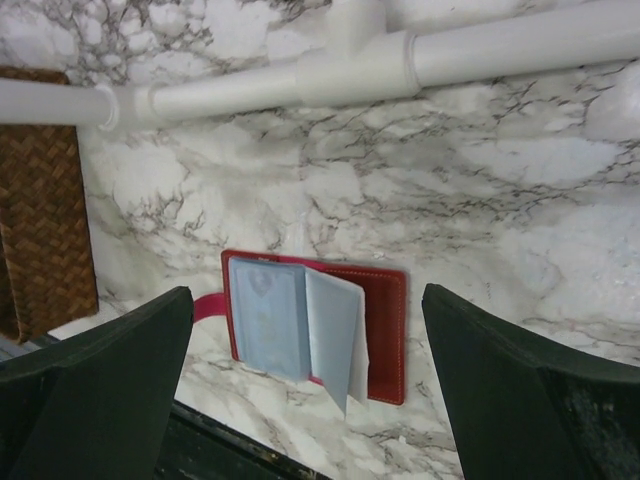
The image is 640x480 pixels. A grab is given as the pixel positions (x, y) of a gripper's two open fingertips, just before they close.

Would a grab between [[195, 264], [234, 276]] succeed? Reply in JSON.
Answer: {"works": false, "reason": "misses"}

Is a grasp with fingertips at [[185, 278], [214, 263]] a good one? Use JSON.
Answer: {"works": false, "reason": "misses"}

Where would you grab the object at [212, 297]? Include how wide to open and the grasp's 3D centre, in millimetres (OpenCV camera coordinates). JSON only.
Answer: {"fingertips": [[214, 278], [216, 328]], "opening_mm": 49, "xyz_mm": [-95, 55, 349]}

